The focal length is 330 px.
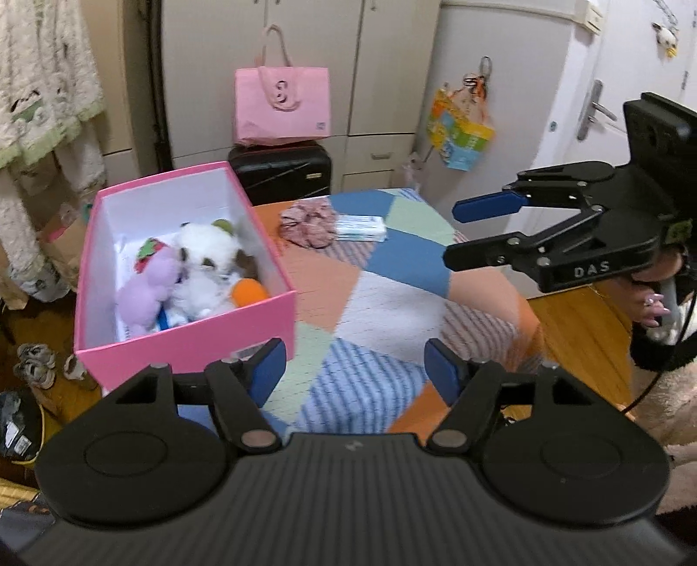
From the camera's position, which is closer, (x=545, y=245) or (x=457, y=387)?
(x=457, y=387)

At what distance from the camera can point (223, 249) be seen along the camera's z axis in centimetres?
37.5

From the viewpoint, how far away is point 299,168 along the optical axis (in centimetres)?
101.0

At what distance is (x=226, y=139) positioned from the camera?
1044 millimetres

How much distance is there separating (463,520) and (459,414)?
0.04 metres

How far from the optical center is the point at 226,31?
0.78 meters

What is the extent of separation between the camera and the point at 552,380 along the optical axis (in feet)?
0.24

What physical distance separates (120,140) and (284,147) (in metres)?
0.66

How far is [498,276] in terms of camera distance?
0.49 m

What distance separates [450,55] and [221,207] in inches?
44.38

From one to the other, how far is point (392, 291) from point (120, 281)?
384 mm

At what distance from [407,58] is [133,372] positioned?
4.415ft

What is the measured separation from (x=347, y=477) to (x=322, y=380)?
0.949 ft

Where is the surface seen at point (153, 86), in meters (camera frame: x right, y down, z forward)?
(-0.801, -0.737, 0.978)

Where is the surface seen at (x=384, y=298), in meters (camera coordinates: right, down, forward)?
(0.043, 0.039, 0.424)

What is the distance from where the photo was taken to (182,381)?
8.4 cm

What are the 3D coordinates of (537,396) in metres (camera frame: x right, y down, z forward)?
(0.047, 0.032, 0.068)

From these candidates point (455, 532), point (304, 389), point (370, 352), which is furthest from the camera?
point (370, 352)

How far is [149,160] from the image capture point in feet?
3.68

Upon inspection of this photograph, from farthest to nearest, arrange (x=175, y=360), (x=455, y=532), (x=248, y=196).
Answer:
(x=248, y=196), (x=175, y=360), (x=455, y=532)

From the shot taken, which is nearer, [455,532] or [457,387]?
[455,532]

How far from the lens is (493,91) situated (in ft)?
2.97
